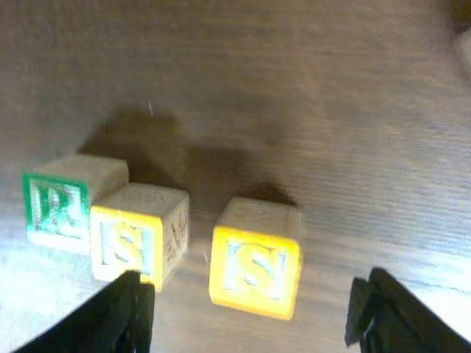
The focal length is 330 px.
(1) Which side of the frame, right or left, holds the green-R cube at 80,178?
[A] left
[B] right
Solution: [A] left
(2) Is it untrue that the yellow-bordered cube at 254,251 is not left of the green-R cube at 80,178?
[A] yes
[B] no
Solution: [B] no
